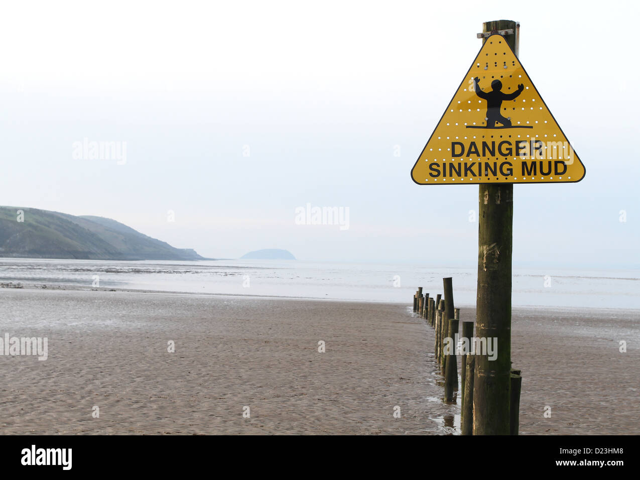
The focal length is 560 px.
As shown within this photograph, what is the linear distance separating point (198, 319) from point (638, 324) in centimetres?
2150

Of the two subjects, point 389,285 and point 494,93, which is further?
point 389,285

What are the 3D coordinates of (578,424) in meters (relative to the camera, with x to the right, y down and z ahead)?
(4.03, 2.88, 8.75)

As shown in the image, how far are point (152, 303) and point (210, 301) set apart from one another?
3946 millimetres

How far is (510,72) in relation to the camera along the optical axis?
4.30 meters

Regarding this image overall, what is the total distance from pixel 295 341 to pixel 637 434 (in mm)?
10918

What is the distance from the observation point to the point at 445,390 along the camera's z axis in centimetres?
1021

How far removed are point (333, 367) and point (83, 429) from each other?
670cm

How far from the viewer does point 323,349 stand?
639 inches

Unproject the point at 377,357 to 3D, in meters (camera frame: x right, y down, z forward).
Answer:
(1.55, 3.15, 15.10)

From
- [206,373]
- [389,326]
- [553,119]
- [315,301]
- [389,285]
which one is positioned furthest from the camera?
[389,285]

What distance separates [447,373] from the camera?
10.1 m

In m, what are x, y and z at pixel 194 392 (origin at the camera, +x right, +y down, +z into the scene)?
(-2.22, 2.71, 9.95)

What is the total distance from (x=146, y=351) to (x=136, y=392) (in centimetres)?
481

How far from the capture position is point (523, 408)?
9.78 metres

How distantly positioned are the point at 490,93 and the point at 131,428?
20.6ft

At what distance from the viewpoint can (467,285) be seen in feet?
231

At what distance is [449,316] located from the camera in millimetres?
13573

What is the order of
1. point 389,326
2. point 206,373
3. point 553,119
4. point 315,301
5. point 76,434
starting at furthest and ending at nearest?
point 315,301
point 389,326
point 206,373
point 76,434
point 553,119

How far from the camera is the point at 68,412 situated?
826 centimetres

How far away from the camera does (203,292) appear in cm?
4329
